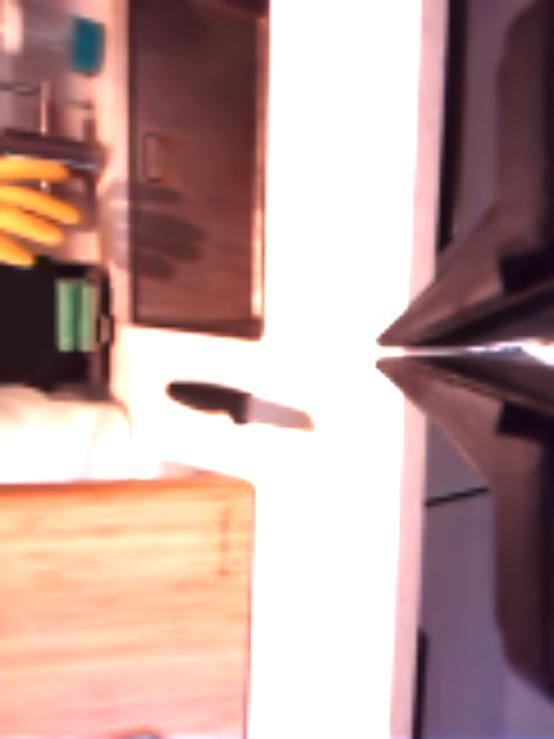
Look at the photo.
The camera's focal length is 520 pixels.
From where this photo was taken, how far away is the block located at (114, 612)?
14.1 in

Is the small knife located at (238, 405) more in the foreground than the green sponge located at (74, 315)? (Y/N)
Y

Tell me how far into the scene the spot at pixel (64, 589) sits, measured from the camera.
13.7 in

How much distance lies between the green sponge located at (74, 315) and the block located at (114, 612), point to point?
16.7 in

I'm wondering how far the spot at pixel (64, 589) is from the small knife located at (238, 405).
6.5 in

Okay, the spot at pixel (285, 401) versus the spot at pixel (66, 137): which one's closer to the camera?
the spot at pixel (285, 401)

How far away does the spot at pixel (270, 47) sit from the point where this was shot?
13.2 in

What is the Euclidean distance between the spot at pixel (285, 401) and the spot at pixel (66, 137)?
23.9 in

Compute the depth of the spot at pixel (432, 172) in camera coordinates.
9.4 in

